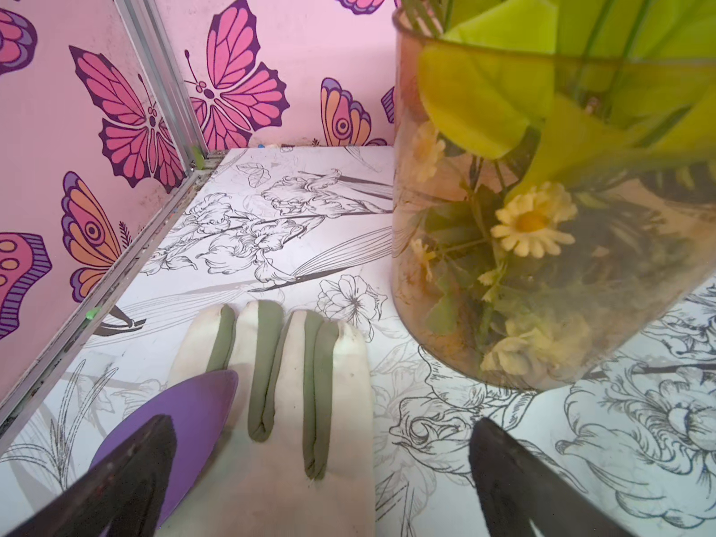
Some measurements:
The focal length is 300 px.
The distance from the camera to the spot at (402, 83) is 12 cm.
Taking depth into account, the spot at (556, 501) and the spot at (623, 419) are 15 cm apart.
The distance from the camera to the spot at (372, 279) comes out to 25 cm.
